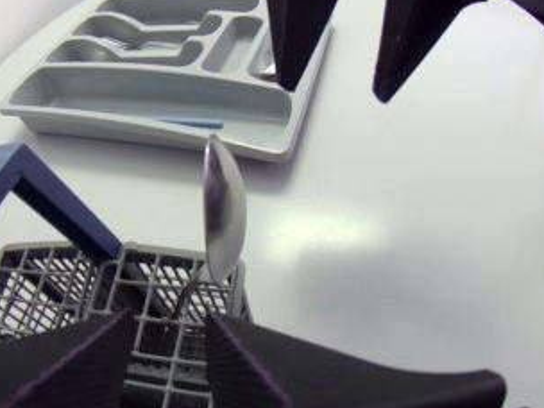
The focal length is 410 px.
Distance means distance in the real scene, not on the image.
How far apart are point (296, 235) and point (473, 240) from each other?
15.4cm

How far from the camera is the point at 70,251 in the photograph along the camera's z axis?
0.193 m

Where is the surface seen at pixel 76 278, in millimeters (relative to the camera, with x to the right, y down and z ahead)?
(-100, 39, 190)

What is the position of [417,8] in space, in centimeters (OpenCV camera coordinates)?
(5.9, -7.3, 13.6)

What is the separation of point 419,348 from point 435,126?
0.226m

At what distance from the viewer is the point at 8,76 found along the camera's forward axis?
1.843ft

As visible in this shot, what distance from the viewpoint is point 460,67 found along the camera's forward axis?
44.8 cm

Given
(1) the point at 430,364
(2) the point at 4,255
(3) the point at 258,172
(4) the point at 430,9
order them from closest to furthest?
1. (4) the point at 430,9
2. (2) the point at 4,255
3. (1) the point at 430,364
4. (3) the point at 258,172

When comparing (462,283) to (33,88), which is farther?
(33,88)

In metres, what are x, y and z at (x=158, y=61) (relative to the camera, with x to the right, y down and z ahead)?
(-0.138, -0.182, 0.478)

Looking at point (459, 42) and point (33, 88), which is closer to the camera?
point (33, 88)

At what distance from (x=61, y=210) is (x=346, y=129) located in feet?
0.992

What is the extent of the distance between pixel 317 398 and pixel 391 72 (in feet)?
0.428

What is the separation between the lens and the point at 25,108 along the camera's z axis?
0.392m

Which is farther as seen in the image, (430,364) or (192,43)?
(192,43)

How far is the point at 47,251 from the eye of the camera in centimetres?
19.4

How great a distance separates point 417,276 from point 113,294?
225 mm

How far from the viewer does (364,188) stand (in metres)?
0.354

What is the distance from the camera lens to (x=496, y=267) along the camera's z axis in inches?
11.72

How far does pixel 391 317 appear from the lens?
11.19 inches

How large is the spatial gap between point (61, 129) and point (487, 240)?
459 millimetres

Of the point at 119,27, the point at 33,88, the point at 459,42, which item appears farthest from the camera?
the point at 119,27

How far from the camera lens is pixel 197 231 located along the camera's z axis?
0.342 m
